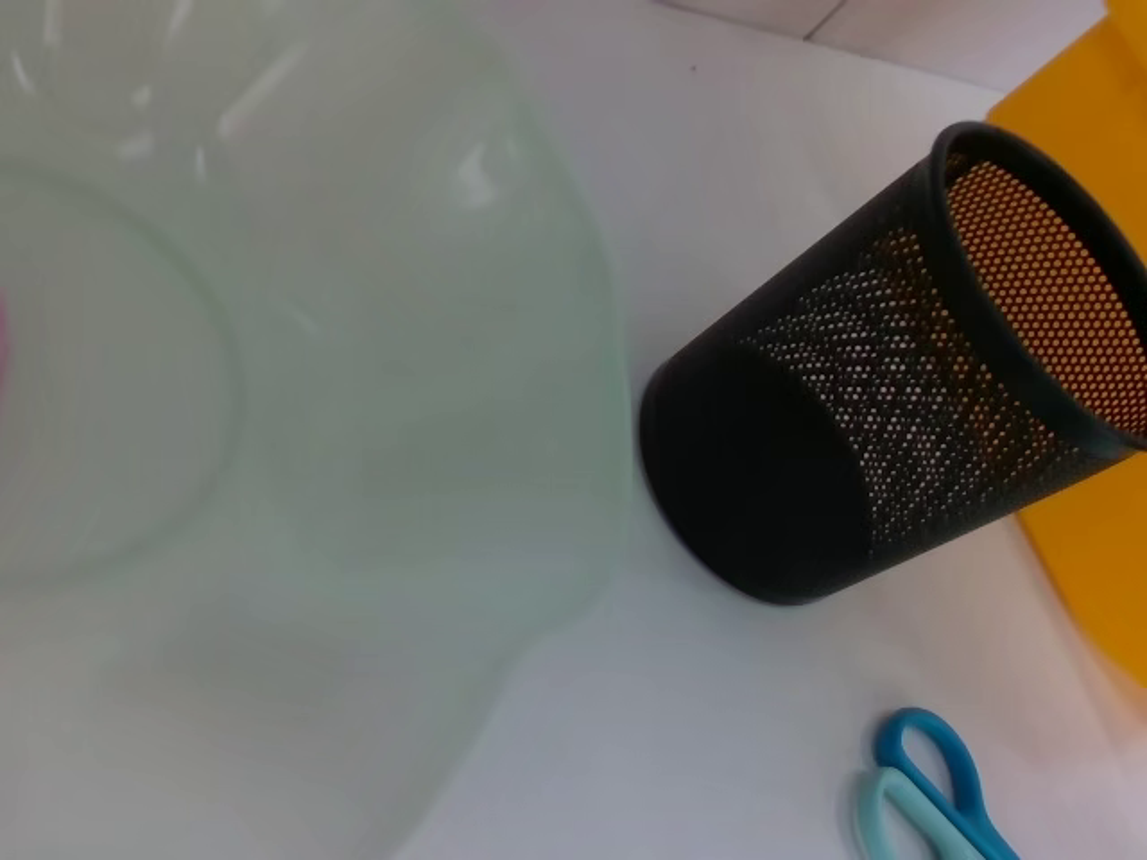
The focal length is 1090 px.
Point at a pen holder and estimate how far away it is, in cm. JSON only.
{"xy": [895, 378], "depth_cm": 23.2}
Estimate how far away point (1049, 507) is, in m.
0.363
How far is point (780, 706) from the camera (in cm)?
27.5
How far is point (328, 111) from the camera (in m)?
0.243
